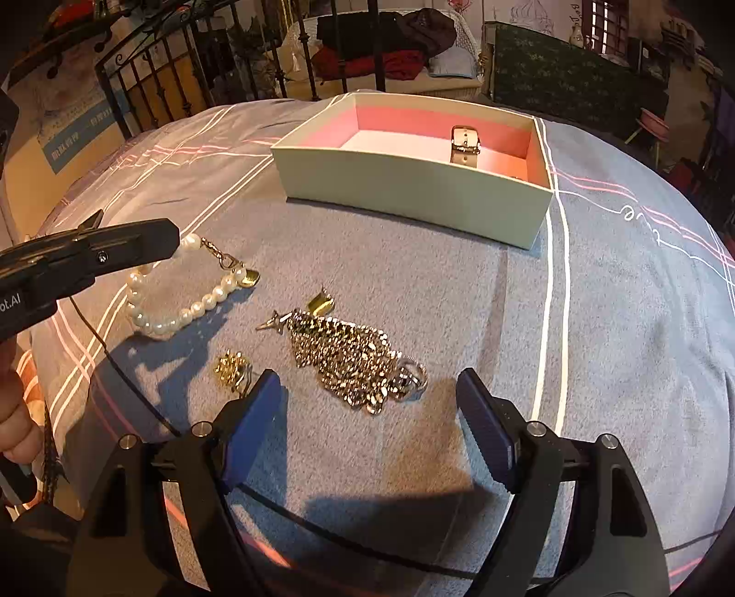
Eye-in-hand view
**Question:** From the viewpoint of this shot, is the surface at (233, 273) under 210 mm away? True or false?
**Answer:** True.

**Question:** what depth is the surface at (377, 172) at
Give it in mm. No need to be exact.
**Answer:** 171

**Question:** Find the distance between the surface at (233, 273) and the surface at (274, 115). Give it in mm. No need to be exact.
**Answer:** 409

